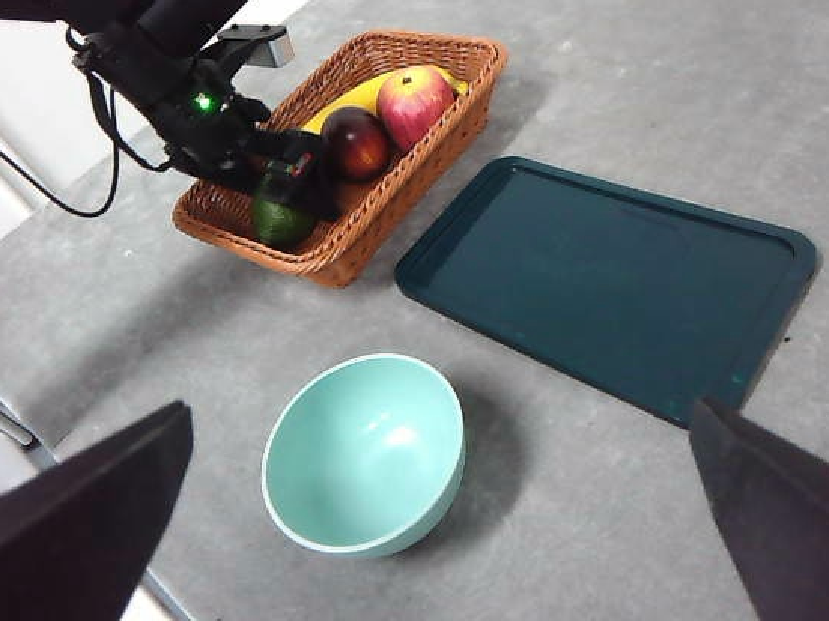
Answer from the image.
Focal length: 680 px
The axial distance from the jaws to the dark green tray @ (658, 298) is 31.4 centimetres.
Relative to the jaws, the side-to-side position of the dark green tray @ (658, 298) is 14.7 centimetres right.
